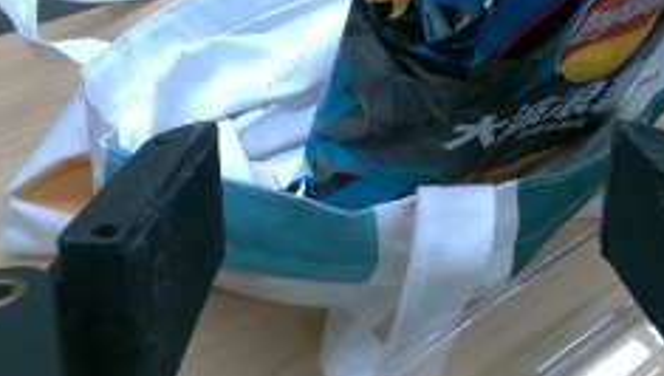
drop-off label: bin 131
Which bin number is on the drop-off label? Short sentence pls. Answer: The drop-off label says bin 131.
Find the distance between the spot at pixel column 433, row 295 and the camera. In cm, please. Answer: about 18.1 cm
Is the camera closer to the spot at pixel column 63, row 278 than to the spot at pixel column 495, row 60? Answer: yes
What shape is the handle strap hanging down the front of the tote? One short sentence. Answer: It's a long, flat strip.
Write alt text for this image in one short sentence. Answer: A robot gripper reaches over an open cloth tote with a chip bag inside.
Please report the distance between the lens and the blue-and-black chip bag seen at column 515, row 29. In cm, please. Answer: about 17.3 cm
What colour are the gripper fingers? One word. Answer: Black
